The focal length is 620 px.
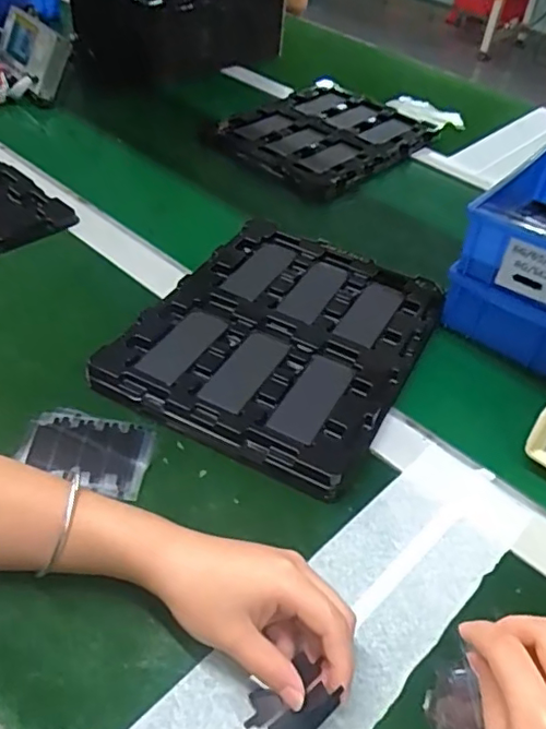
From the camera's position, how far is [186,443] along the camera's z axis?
46.3cm

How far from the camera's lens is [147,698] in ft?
1.086

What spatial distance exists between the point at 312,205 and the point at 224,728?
24.58 inches

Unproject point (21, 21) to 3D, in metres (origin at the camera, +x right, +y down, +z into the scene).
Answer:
(-0.342, -0.466, 0.855)

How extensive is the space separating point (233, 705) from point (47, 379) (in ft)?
0.942

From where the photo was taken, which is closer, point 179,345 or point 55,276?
point 179,345

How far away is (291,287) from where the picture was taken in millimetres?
591

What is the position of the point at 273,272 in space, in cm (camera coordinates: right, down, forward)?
(0.1, -8.9, 60.2)

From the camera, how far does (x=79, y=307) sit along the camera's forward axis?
0.563 m

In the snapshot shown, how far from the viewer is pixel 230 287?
574 mm

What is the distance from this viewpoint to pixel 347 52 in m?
1.196

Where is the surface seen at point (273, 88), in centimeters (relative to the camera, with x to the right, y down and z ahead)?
(0.1, -44.7, 101.8)

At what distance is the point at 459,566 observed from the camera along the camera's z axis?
0.407 metres

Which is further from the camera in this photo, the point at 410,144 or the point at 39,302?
the point at 410,144

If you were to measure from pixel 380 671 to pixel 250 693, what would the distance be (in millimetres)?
77

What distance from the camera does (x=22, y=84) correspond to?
2.804 feet

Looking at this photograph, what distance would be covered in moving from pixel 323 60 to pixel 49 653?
3.776ft

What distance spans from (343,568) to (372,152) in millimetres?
605

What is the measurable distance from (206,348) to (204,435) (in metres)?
0.085

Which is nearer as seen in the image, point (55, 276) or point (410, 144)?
point (55, 276)

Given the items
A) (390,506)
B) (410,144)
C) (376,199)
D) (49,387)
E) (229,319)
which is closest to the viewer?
(390,506)

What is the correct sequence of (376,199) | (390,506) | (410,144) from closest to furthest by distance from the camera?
(390,506) → (376,199) → (410,144)

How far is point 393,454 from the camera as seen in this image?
47.3 centimetres
